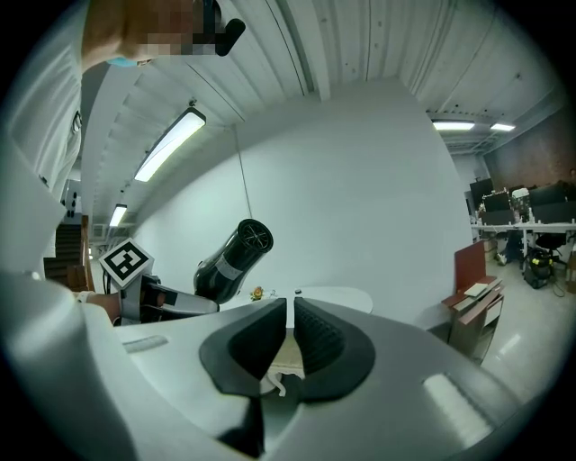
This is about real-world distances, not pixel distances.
Prompt: Based on this photo, what's the distance between the point at x=271, y=196 and the point at x=348, y=226?
Response: It's about 69.9 cm.

Prompt: Nearer to camera: the point at x=239, y=138, or the point at x=348, y=226?
Response: The point at x=348, y=226 is closer to the camera.

Prompt: What is the depth value of the point at x=224, y=218?
Response: 132.0 cm from the camera.

Prompt: In the actual world, the point at x=291, y=225 is how far from the point at x=224, y=218?
Response: Somewhere around 71.2 cm.

Prompt: What's the 3D distance the point at x=239, y=138 to the point at x=324, y=172?
Response: It comes to 103.1 cm.

Prompt: Report the depth value at the point at x=324, y=172.
Response: Its depth is about 106.1 cm.

Prompt: How far back from the lens is the point at x=372, y=288?
Response: Close to 94.0 cm.

